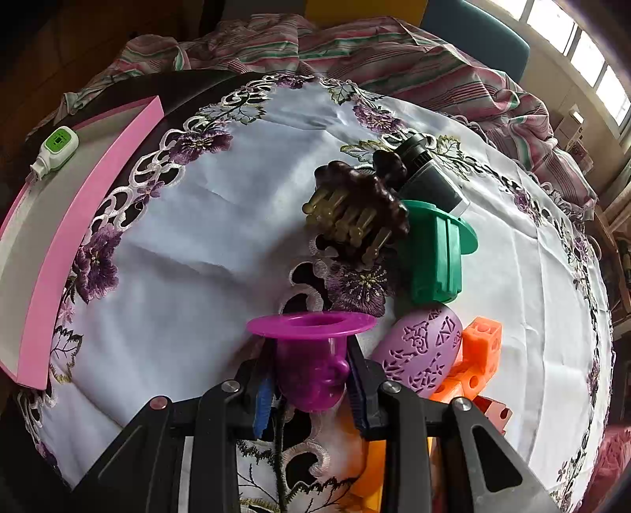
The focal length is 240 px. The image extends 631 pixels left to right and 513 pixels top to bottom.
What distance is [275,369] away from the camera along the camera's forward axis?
3.96 inches

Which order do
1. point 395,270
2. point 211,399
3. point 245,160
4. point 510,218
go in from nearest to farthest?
1. point 211,399
2. point 395,270
3. point 245,160
4. point 510,218

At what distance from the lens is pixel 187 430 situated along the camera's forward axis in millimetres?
63

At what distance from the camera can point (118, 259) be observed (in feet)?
0.42

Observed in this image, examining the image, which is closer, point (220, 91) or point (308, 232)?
point (308, 232)

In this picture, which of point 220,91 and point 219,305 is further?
point 220,91

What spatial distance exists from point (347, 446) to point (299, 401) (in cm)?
4.5

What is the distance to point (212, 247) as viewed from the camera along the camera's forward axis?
5.64 inches

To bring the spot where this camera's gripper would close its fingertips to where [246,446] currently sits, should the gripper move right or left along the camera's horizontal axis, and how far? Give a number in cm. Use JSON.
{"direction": "left", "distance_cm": 3.4}

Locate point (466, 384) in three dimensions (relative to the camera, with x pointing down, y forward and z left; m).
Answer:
(0.062, 0.107, -0.089)

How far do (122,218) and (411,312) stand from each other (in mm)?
214

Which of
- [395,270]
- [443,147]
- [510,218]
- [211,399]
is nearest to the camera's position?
[211,399]

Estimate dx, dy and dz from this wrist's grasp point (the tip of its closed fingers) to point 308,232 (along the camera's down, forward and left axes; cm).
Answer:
(-6.5, 3.0, 0.2)

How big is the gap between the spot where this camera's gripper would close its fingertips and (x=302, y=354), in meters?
0.04

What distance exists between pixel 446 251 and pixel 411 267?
27 mm

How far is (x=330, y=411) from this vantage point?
0.11 metres

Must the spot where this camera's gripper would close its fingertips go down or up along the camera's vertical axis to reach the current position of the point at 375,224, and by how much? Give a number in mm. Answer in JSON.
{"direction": "up", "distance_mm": 63}

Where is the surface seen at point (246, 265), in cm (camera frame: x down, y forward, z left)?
(-0.6, 14.2, 3.8)

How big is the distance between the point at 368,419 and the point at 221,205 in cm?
15.6

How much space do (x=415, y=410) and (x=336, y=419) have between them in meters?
0.06

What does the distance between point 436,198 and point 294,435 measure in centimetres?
17.3

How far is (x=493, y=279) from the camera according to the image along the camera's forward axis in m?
0.17

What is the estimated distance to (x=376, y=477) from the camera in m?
0.09

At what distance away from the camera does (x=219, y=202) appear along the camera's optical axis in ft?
0.52

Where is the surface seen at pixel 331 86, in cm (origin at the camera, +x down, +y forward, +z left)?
(-26.0, 26.0, -3.0)

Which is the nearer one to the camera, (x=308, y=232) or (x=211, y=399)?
(x=211, y=399)

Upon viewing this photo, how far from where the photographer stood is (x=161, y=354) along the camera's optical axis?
111mm
